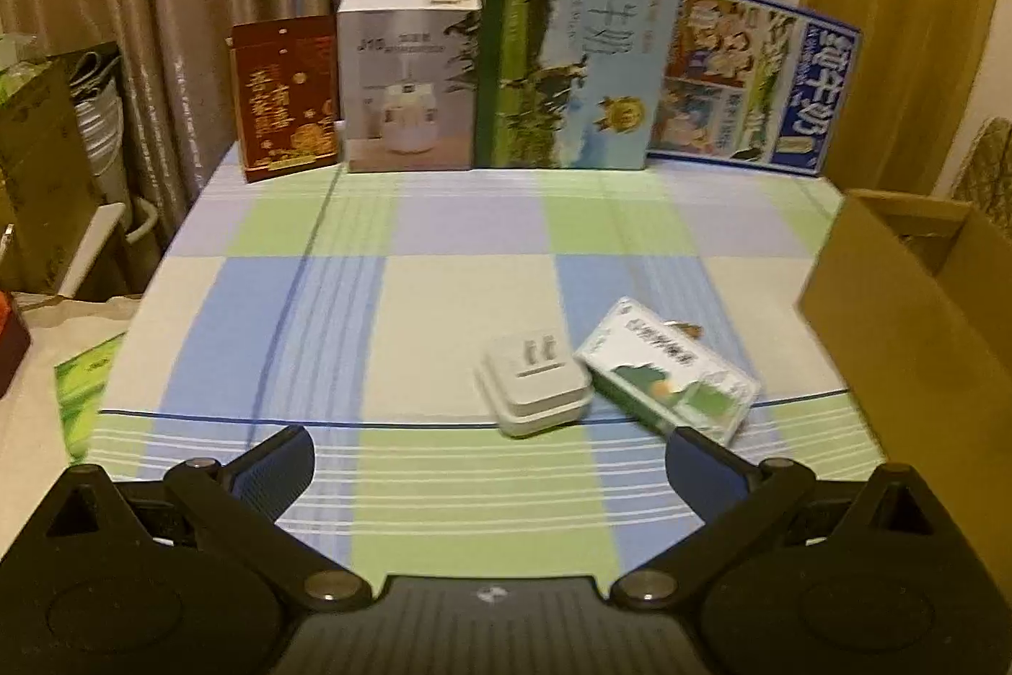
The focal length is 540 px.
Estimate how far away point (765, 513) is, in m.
0.074
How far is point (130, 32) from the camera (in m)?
1.046
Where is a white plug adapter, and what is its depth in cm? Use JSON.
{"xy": [531, 386], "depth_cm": 32.2}
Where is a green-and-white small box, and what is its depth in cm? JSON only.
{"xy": [666, 378], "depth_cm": 32.3}
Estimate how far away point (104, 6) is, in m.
1.012
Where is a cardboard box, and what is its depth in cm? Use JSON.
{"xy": [938, 362], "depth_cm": 26.3}
